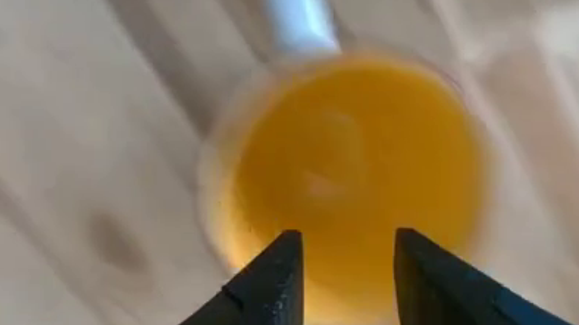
From the look of it, the spot at pixel <38, 287> is 236 mm from the camera.
Ranking the spot at pixel <141, 318> and the yellow mug @ <341, 183> by depth, the farther comes out as the spot at pixel <141, 318>.
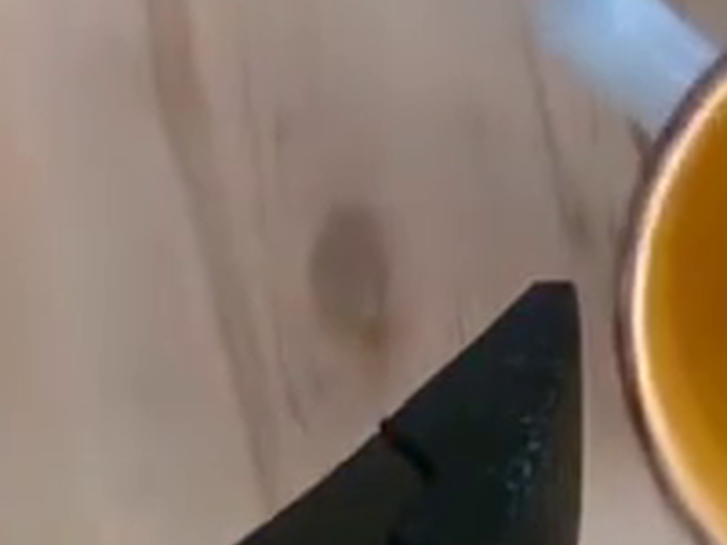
From the look of it, the spot at pixel <478, 455> is 73 mm from the camera.
